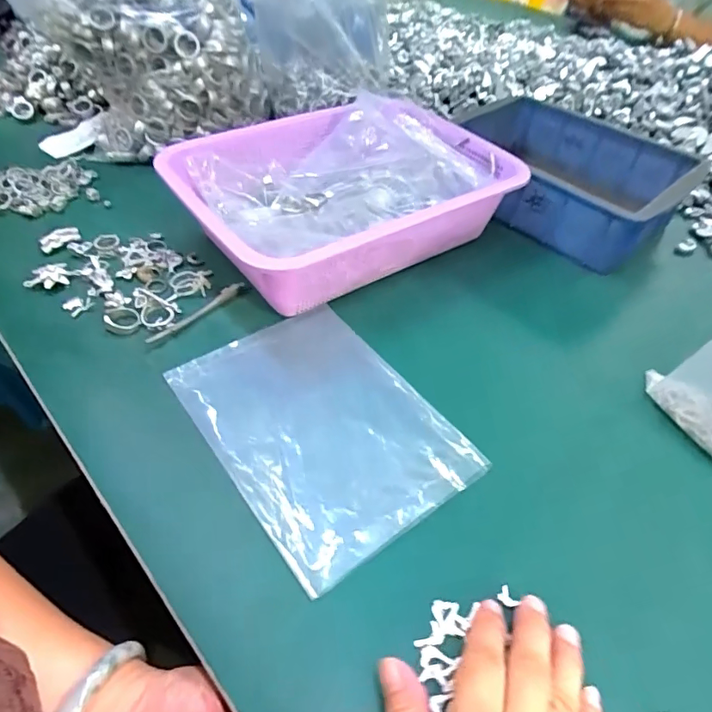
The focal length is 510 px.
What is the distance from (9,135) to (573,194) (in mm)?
650

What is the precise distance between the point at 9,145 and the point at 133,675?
0.604m

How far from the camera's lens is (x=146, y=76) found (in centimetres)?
52.5

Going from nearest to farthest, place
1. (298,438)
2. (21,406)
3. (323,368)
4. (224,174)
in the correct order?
1. (298,438)
2. (323,368)
3. (224,174)
4. (21,406)

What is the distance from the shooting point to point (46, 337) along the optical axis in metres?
0.409

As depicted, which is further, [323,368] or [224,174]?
[224,174]

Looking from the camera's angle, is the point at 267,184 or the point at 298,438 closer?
the point at 298,438

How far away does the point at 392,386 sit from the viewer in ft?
1.280

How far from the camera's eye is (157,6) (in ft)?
1.648

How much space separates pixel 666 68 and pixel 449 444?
63.7cm

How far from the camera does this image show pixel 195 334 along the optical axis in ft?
1.387

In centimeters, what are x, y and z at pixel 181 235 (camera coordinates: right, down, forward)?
(-17.3, -12.0, 50.7)

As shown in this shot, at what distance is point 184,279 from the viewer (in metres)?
0.456

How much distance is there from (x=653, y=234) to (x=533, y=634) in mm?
466

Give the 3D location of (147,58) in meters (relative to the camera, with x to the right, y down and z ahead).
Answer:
(-0.210, -0.299, 0.516)

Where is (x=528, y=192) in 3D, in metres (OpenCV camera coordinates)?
(0.173, -0.165, 0.514)

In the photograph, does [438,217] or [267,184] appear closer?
[438,217]

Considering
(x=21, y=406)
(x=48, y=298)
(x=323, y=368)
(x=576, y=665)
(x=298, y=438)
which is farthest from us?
(x=21, y=406)

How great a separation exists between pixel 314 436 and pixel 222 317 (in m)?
0.147

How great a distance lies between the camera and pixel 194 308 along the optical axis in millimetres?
438

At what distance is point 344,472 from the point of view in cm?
33.7

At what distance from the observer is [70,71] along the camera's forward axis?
2.138 ft

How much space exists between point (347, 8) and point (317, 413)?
494 millimetres
